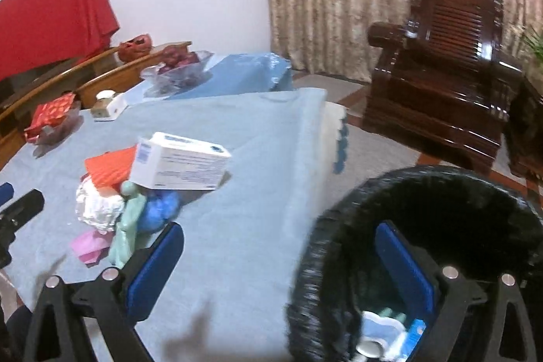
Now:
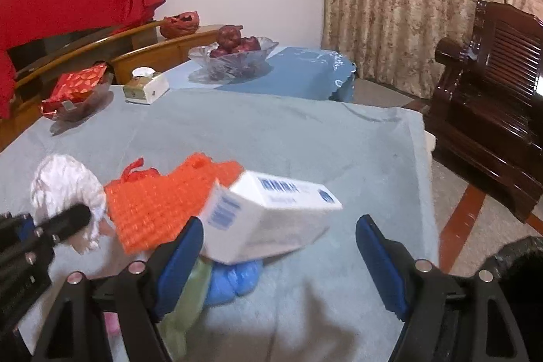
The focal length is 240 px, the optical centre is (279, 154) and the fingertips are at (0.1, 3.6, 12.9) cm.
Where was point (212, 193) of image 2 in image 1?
[137, 144]
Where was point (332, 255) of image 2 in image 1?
[231, 192]
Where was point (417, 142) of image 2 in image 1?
[307, 109]
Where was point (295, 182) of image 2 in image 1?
[193, 140]
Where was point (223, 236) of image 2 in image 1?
[145, 168]
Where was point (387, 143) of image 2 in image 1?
[286, 115]
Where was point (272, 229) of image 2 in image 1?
[173, 163]
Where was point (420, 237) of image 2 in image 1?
[293, 172]
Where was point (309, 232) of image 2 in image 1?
[206, 172]
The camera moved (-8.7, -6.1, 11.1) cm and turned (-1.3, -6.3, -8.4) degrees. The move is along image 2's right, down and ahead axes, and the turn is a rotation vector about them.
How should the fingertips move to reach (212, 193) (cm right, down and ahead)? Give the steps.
Match in image 1: (137, 144)
Lens distortion: too large to triangulate
Depth ≈ 13.8 cm
Right of the camera ≈ -4.0 cm
Down from the camera ≈ 2.3 cm
Offset = (right, down, depth) - fingertips = (-4.0, 2.3, 13.8) - (0.1, 3.6, 12.9) = (-4.1, -1.3, 0.9) cm
Would the fingertips close on that exact spot? maybe
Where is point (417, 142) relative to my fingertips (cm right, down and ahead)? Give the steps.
Match in image 1: (307, 109)
Lens distortion: too large to triangulate
Depth ≈ 30.4 cm
Right of the camera ≈ 19.8 cm
Down from the camera ≈ -1.7 cm
Offset = (right, down, depth) - fingertips = (19.8, -1.7, 30.4) - (0.1, 3.6, 12.9) = (19.7, -5.3, 17.5) cm
Would the fingertips close on that exact spot? no
